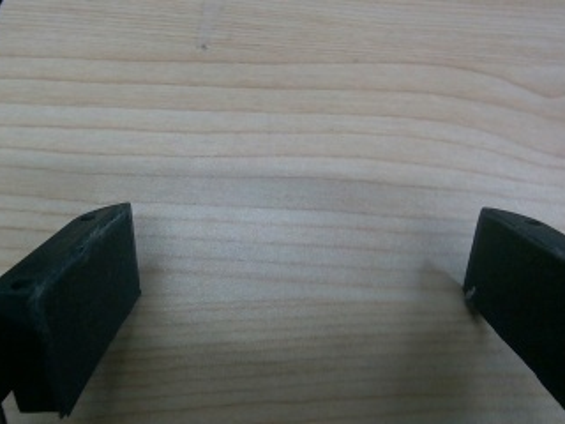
The spot at pixel 195,287 nearer to the lens than the spot at pixel 272,129? Write 1 for yes and 0 for no. Answer: 1
The spot at pixel 512,152 nearer to the lens than the spot at pixel 129,228? Write 1 for yes and 0 for no. Answer: 0
The spot at pixel 202,361 nearer to the lens than the spot at pixel 45,59? Write 1 for yes and 0 for no. Answer: 1
dist the spot at pixel 195,287 to the spot at pixel 202,361? Answer: 1.8 centimeters.
How far does the camera sit from the spot at pixel 161,193? Answer: 10.8 centimeters.
